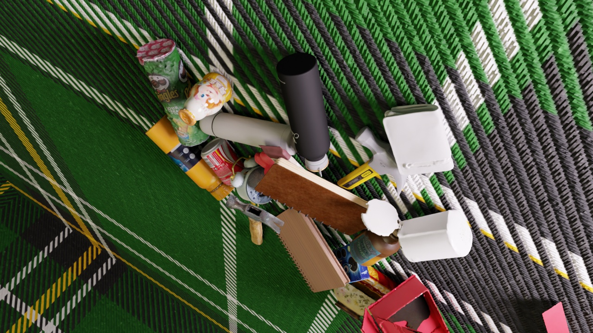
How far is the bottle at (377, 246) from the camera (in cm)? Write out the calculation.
Edge pixels: (354, 259), (397, 237)
Real size parallel to the image plane ≈ 9.5 cm
Size in pixels = √((397 - 354)² + (259 - 237)²) = 48 px
Focal length ≈ 430 px
Distance from the camera = focal length · real size / size in pixels = 430 · 9.5 / 48 = 85.1 cm
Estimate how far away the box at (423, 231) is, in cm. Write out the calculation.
Edge pixels: (362, 221), (472, 236)
Real size parallel to the image plane ≈ 18.6 cm
Size in pixels = √((472 - 362)² + (236 - 221)²) = 111 px
Distance from the camera = focal length · real size / size in pixels = 430 · 18.6 / 111 = 72.1 cm
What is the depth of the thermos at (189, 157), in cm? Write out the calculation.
Edge pixels: (154, 124), (224, 198)
Real size parallel to the image plane ≈ 24.1 cm
Size in pixels = √((224 - 154)² + (198 - 124)²) = 102 px
Distance from the camera = focal length · real size / size in pixels = 430 · 24.1 / 102 = 101.6 cm
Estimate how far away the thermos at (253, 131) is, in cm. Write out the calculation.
Edge pixels: (199, 122), (294, 143)
Real size parallel to the image plane ≈ 18.9 cm
Size in pixels = √((294 - 199)² + (143 - 122)²) = 97 px
Distance from the camera = focal length · real size / size in pixels = 430 · 18.9 / 97 = 83.8 cm
